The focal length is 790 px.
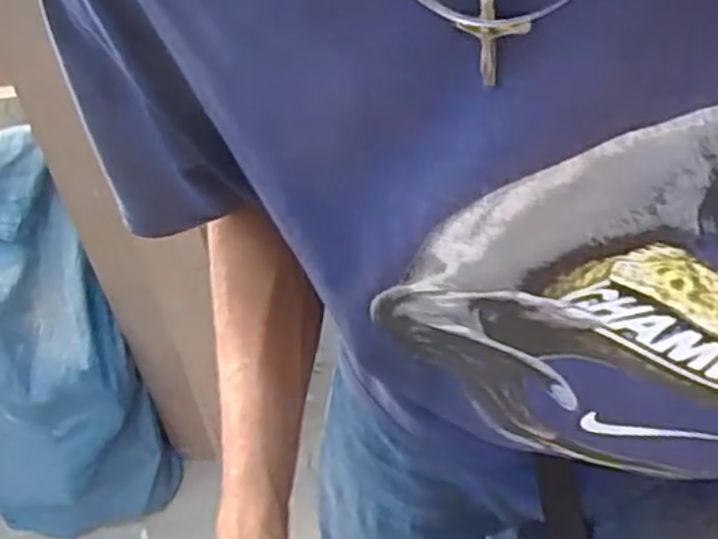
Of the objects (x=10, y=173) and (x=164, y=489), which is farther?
(x=164, y=489)

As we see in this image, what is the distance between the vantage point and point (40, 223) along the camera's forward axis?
1.07 metres

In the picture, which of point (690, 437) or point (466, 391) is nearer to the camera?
point (690, 437)

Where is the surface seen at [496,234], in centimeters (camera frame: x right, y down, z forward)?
(4.4, -1.2, 26.4)

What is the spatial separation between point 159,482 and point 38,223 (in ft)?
1.76

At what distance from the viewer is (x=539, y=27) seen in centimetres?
19.9

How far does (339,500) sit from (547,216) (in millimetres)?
454

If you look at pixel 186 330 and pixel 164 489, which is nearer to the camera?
pixel 186 330

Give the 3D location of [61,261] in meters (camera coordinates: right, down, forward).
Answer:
(-0.427, -0.011, 1.096)

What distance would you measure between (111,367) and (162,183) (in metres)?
0.84

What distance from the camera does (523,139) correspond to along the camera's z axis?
0.23 meters

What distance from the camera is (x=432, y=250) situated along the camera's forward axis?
279 mm

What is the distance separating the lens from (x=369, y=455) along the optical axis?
24.23 inches

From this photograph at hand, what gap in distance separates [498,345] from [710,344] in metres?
0.09

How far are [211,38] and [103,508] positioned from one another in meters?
1.15

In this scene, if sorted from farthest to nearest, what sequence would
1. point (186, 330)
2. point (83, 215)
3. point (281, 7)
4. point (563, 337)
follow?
1. point (186, 330)
2. point (83, 215)
3. point (563, 337)
4. point (281, 7)

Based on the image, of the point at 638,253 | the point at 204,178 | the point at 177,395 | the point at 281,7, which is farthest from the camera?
the point at 177,395

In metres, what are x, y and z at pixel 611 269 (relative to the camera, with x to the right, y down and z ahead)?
(0.082, 0.000, 0.270)

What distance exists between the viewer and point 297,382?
455 mm

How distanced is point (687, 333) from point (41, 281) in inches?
39.40

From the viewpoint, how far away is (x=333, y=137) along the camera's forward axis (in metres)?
0.27

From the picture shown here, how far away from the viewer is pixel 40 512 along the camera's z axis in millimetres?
1274

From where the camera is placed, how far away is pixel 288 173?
291 millimetres
